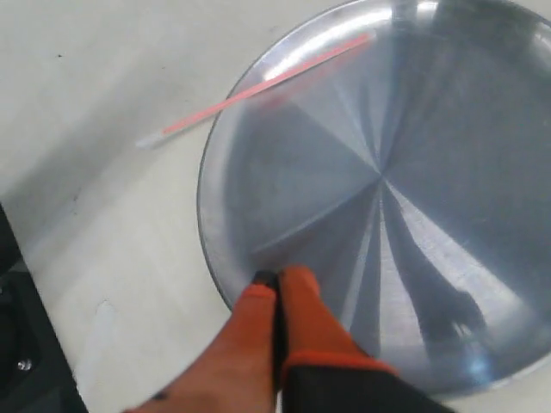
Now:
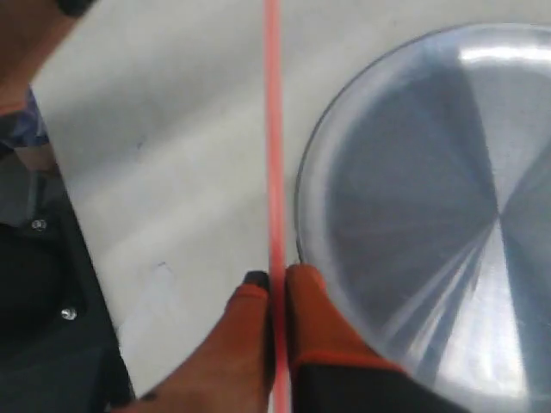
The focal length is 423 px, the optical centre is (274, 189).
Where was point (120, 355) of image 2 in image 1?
[79, 394]
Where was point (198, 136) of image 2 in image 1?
[122, 176]
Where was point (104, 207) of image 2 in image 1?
[53, 262]
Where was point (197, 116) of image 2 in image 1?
[119, 159]
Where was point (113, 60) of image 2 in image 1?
[48, 131]
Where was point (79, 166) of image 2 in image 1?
[30, 230]
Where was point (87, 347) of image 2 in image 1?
[45, 393]
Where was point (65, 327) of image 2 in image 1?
[25, 379]
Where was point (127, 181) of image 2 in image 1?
[69, 233]
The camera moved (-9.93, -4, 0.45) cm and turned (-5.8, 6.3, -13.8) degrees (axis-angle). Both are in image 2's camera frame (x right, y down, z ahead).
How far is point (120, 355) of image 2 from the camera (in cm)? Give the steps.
Same point in image 1: (79, 394)
Lens distortion: small
With the camera's turn undone = (79, 394) rotated by (5.8, -6.3, 13.8) degrees = (-12, 297)
Shift in x = -12 − 120 = -132 px
Pixels from centre = -12 − 274 = -286 px
Depth = (focal length × move right − pixels from centre × move ahead) / shift = (423 × (-9.93) − (-286) × 0.45) / (-132) = (-4200.39 − (-128.7)) / (-132) = -4071.69 / (-132) = 30.8 cm
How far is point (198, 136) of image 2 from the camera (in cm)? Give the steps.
Same point in image 1: (122, 176)
Lens distortion: small
With the camera's turn undone = (122, 176) rotated by (5.8, -6.3, 13.8) degrees = (79, 88)
Shift in x = 79 − 198 = -119 px
Pixels from centre = 79 − 274 = -195 px
Depth = (focal length × move right − pixels from centre × move ahead) / shift = (423 × (-9.93) − (-195) × 0.45) / (-119) = (-4200.39 − (-87.75)) / (-119) = -4112.64 / (-119) = 34.6 cm
